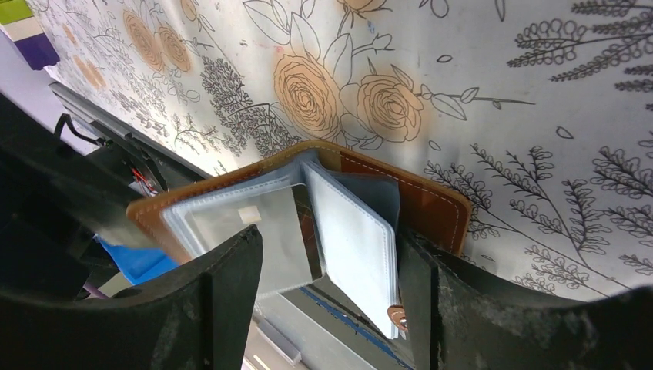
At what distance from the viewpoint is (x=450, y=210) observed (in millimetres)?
120

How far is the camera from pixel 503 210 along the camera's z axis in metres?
0.11

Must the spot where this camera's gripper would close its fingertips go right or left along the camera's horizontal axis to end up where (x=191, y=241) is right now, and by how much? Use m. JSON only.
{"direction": "left", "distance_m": 0.063}

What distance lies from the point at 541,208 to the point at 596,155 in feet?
0.08

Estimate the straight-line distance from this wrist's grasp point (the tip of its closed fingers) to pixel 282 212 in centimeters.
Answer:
2.3

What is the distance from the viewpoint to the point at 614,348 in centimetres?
3.8

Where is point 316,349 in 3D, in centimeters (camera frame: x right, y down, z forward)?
(-1.7, 21.0, 43.3)

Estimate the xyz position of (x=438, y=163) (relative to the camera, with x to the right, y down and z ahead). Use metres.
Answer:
(0.038, -0.009, 0.116)

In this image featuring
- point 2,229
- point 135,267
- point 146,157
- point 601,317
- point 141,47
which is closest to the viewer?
point 601,317

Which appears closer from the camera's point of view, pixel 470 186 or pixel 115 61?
pixel 470 186

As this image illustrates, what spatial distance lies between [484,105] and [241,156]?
167mm

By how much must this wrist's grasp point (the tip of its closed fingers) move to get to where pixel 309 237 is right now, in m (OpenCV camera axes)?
(-0.009, 0.006, 0.017)

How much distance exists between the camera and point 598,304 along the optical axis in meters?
0.04

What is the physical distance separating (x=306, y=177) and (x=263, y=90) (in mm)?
47

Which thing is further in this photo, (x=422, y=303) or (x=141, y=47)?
(x=141, y=47)

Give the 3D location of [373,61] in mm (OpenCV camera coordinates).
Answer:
(14, -41, 108)

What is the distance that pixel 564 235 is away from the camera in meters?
0.10

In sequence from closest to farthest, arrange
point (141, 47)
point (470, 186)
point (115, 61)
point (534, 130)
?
point (534, 130), point (470, 186), point (141, 47), point (115, 61)

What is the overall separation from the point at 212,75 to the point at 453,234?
148 millimetres

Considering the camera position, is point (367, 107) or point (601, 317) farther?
point (367, 107)

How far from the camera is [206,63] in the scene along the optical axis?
0.18 metres

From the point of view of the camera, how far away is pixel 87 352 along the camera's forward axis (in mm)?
47

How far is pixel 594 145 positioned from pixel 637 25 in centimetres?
2.7

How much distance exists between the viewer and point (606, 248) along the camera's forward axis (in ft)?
0.31

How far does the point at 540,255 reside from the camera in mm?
111

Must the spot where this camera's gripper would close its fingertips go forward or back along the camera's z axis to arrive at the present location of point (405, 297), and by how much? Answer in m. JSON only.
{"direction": "back", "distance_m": 0.022}
